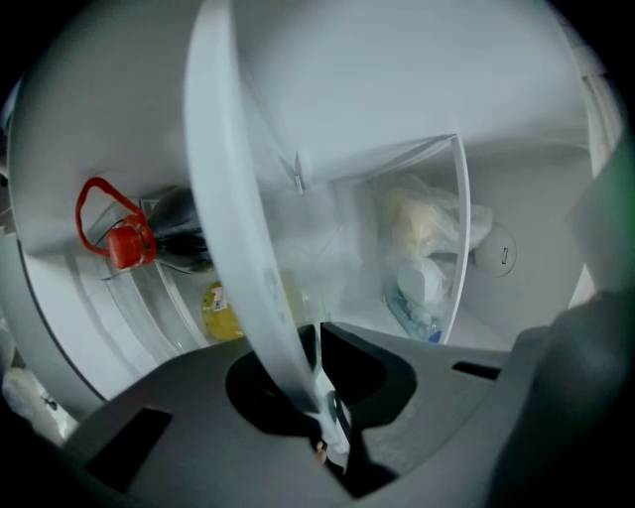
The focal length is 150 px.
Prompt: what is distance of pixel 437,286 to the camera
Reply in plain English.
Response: The z-distance from the camera to pixel 437,286 is 23.9 cm.

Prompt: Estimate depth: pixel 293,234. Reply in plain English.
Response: Along the camera's viewing axis, pixel 293,234 is 41.6 cm out.

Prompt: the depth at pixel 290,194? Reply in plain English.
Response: From the lens, pixel 290,194 is about 38.7 cm away.

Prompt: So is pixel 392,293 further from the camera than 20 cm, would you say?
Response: yes

